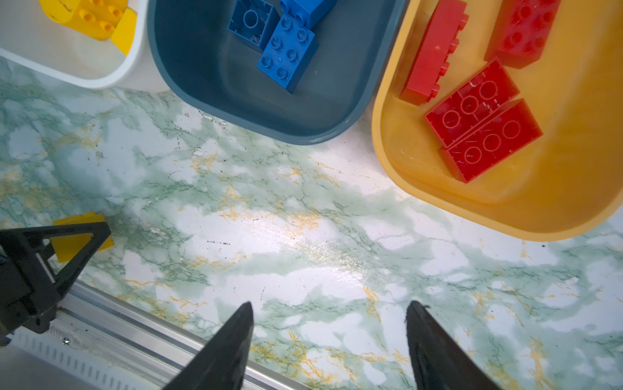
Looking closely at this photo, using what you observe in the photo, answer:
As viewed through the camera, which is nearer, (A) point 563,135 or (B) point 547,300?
(A) point 563,135

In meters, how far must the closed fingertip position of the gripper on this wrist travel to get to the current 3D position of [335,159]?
0.145

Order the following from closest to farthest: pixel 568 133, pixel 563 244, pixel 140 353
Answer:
pixel 568 133 → pixel 563 244 → pixel 140 353

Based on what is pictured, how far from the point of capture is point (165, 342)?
27.2 centimetres

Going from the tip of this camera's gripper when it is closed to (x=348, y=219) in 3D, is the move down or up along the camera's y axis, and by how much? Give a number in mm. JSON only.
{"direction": "up", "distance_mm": 22}

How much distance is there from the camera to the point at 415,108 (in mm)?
198

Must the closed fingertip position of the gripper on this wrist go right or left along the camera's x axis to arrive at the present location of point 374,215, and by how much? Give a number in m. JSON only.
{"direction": "right", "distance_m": 0.048}

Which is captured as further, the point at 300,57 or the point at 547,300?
the point at 547,300

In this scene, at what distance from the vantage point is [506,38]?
16.5 cm

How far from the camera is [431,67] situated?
16.4cm

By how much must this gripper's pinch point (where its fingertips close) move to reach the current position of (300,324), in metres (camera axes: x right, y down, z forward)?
(-0.029, 0.092, 0.152)

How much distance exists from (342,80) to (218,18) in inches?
4.88

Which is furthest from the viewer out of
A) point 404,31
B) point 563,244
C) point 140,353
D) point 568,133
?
point 140,353

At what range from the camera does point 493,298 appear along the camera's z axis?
0.713ft

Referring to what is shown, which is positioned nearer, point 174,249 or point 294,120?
point 294,120

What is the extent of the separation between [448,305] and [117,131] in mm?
394

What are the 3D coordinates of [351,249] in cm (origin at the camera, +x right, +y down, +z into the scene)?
(2.5, 5.8, 22.7)

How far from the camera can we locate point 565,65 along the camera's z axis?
17.9 cm

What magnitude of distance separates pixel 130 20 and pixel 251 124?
14.9 cm

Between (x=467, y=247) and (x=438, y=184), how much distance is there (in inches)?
2.66

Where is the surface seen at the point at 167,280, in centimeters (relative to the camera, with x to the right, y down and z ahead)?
(-19.2, 10.2, 26.0)

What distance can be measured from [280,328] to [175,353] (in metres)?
0.145

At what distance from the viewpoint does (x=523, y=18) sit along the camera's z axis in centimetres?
16.0

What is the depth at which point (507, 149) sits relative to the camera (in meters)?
0.173

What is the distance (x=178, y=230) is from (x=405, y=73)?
28.1 centimetres

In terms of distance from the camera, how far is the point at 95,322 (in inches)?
11.04

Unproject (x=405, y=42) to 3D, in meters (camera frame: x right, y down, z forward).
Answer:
(0.048, -0.086, 0.135)
